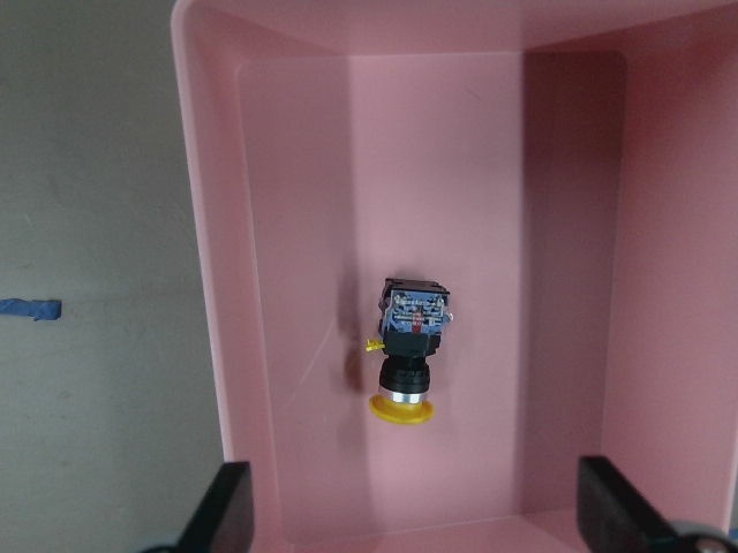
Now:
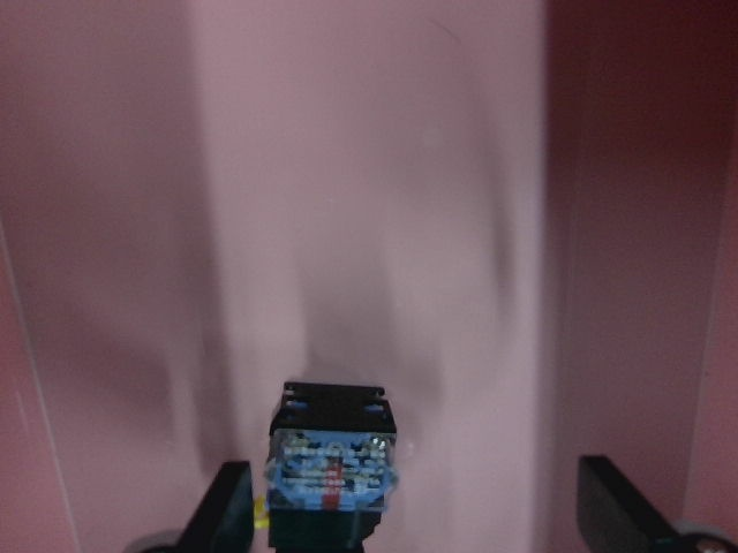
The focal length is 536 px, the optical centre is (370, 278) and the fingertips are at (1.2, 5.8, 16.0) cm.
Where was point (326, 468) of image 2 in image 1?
[415, 311]
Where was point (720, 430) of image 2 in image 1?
[622, 307]
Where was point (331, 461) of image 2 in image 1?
[418, 307]
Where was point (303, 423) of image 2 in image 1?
[404, 288]
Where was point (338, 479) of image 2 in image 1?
[420, 317]
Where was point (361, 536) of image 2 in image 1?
[430, 349]
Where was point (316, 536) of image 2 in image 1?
[408, 349]
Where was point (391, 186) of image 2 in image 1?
[444, 173]
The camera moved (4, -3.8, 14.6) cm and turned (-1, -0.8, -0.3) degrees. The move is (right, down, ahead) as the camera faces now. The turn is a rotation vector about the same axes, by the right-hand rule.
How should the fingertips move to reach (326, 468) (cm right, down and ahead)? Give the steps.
Match in image 1: (415, 311)
Lens distortion: small
With the camera's turn undone = (415, 311) rotated by (1, 0.8, 0.3) degrees = (422, 302)
Disparity in y = 302 − 468 = -166 px
Pixels from centre = 302 − 278 = 24 px
Depth = (focal length × move down − pixels from centre × move ahead) ÷ disparity = (536 × (-3.8) − 24 × 14.6) ÷ (-166) = (-2036.8 − 350.4) ÷ (-166) = -2387.2 ÷ (-166) = 14.4 cm
Right of the camera = (x − centre x) × depth ÷ focal length = (326 − 370) × 14.4 ÷ 536 = -1.2 cm
Down from the camera = (y − centre y) × depth ÷ focal length = (468 − 278) × 14.4 ÷ 536 = 5.1 cm
From the fingertips = (right, down, depth) − fingertips = (-1.2, 5.1, 14.4) − (1.2, 5.8, 16.0) = (-2.4, -0.7, -1.6) cm
If I closed now, would that point be between the fingertips? maybe
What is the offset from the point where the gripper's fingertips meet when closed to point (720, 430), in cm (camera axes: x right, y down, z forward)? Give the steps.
Match in image 1: (622, 307)
Lens distortion: small
With the camera's turn undone = (622, 307) rotated by (1, 0.8, 0.3) degrees = (631, 299)
Disparity in y = 299 − 430 = -131 px
Pixels from centre = 299 − 278 = 21 px
Depth = (focal length × move down − pixels from centre × move ahead) ÷ disparity = (536 × (-3.8) − 21 × 14.6) ÷ (-131) = (-2036.8 − 306.6) ÷ (-131) = -2343.4 ÷ (-131) = 17.9 cm
Right of the camera = (x − centre x) × depth ÷ focal length = (720 − 370) × 17.9 ÷ 536 = 11.7 cm
Down from the camera = (y − centre y) × depth ÷ focal length = (430 − 278) × 17.9 ÷ 536 = 5.1 cm
From the fingertips = (right, down, depth) − fingertips = (11.7, 5.1, 17.9) − (1.2, 5.8, 16.0) = (10.5, -0.7, 1.9) cm
If I closed now, would that point be between the fingertips? no
